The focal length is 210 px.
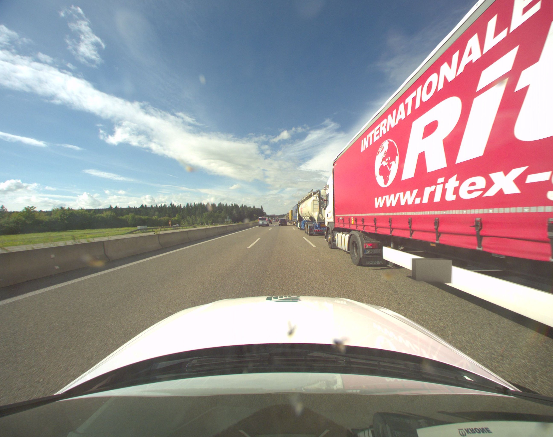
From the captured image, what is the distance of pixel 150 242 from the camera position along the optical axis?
1078 cm

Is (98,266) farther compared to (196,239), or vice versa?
(196,239)

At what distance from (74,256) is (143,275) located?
315 centimetres

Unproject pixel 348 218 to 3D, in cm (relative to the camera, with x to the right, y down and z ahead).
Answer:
(232, 4, 699)

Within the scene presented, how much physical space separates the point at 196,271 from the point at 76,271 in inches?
149

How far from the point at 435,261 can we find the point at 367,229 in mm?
2328

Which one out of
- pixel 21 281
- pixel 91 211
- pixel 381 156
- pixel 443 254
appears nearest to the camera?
pixel 443 254

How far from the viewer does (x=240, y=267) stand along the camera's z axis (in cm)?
666

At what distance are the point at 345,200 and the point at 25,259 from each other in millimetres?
9507

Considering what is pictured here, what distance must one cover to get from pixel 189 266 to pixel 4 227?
6606 cm

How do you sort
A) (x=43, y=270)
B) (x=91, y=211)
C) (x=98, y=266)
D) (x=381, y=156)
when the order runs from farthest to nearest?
(x=91, y=211)
(x=98, y=266)
(x=43, y=270)
(x=381, y=156)

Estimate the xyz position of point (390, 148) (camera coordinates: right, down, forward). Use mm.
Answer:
(2329, -1430, 4367)

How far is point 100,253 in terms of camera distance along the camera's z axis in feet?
25.6

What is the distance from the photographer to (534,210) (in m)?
1.90

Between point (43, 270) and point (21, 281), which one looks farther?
point (43, 270)

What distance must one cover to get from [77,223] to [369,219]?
240 feet

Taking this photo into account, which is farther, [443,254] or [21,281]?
[21,281]

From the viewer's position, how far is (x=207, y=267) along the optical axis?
6.67 meters

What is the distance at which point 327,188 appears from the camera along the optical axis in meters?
11.0

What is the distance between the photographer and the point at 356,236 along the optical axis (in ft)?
21.4

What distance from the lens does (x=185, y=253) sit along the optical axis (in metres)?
9.58

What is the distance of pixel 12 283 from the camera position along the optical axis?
5.10 metres

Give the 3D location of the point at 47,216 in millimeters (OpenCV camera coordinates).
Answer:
(-57721, -195, 51393)
